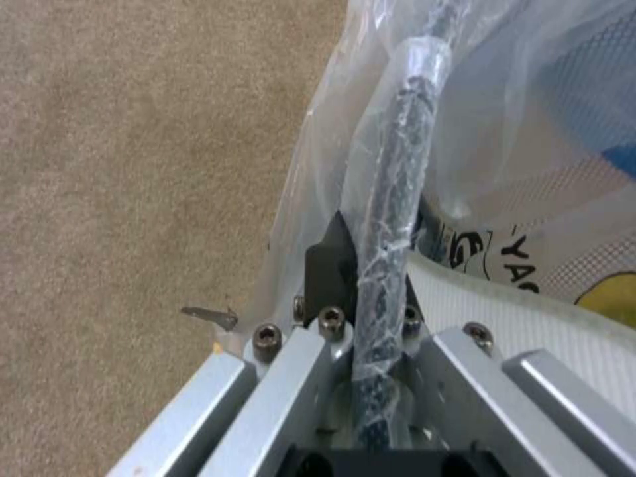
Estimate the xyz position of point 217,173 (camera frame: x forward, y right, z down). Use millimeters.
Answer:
(377, -116, -56)

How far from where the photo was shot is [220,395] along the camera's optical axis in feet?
0.251

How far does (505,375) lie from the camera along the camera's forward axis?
0.256 ft

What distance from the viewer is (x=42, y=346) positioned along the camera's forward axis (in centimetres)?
30.1

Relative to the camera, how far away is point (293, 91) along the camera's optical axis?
16.70 inches

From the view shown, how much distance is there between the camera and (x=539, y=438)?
0.064 meters

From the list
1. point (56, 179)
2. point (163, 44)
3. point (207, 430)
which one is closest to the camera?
point (207, 430)

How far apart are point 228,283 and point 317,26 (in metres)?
0.293

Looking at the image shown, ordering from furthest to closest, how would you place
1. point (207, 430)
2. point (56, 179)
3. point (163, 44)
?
point (163, 44)
point (56, 179)
point (207, 430)

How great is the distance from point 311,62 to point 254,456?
0.433 meters

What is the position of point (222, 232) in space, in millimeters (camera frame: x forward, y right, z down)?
(367, -108, -5)

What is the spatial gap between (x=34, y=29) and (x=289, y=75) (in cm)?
28.0

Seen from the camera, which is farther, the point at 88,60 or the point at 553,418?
the point at 88,60

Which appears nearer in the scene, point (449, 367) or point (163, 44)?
point (449, 367)

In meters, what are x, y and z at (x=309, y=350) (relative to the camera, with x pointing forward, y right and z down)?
(0.086, -0.002, 0.022)

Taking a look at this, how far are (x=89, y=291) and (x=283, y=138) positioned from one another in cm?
24.5

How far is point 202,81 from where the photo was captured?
0.386 meters

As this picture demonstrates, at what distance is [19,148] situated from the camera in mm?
327

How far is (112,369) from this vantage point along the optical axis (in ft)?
1.026

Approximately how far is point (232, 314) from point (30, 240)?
20.3 cm

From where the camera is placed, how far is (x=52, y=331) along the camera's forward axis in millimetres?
305

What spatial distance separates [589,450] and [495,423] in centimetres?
1.8

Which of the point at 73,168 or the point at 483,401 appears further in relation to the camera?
the point at 73,168
